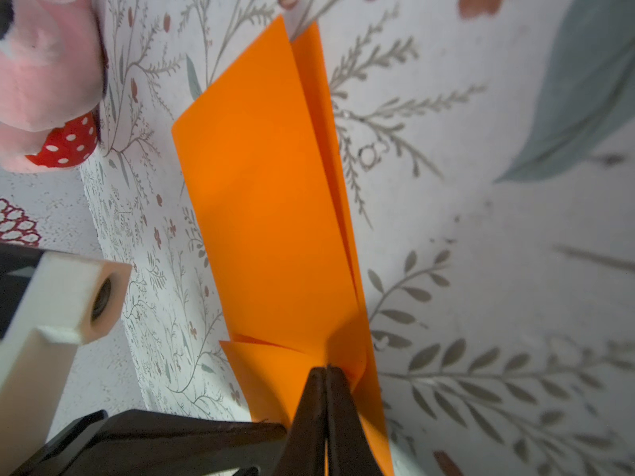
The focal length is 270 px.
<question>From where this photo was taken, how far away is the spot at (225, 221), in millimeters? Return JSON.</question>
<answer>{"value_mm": 131}</answer>
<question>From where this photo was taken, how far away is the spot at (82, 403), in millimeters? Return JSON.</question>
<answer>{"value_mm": 528}</answer>
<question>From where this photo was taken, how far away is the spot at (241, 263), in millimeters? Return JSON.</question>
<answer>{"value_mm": 130}</answer>
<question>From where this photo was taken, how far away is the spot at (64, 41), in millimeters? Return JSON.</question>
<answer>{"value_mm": 192}</answer>
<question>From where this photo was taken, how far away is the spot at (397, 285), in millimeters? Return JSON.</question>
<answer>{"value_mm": 72}</answer>
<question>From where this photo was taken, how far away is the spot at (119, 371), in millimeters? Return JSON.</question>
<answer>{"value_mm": 564}</answer>
